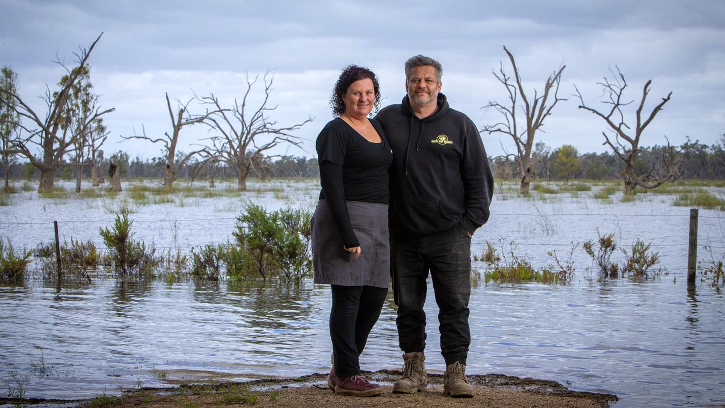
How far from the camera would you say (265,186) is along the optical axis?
49.7 m

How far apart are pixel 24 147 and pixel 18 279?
2758 centimetres

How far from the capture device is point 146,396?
454cm

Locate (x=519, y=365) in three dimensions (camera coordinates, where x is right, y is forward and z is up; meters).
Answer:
(1.21, 5.70, -1.25)

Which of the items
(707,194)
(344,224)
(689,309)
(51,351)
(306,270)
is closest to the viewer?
(344,224)

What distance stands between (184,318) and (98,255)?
202 inches

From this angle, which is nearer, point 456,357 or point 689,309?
point 456,357

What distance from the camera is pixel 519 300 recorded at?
8984mm

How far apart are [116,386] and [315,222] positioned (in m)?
1.94

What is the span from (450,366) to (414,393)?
28 centimetres

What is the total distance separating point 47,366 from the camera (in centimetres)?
550

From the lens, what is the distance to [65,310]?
7855 millimetres

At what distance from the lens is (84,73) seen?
48.8 m

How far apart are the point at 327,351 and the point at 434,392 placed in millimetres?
1866

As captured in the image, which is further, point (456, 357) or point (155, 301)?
point (155, 301)

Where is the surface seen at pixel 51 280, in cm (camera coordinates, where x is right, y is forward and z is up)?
(-442, 1043, -108)

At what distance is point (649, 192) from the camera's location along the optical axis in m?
38.1

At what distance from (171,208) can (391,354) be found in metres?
22.8

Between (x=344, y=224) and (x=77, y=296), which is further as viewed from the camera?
(x=77, y=296)

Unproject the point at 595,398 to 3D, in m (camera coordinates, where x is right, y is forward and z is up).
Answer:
(1.45, 4.56, -1.21)

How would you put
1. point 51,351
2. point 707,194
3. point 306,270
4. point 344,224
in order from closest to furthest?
1. point 344,224
2. point 51,351
3. point 306,270
4. point 707,194

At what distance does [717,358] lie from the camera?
19.2 feet

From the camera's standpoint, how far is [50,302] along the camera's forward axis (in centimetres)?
841
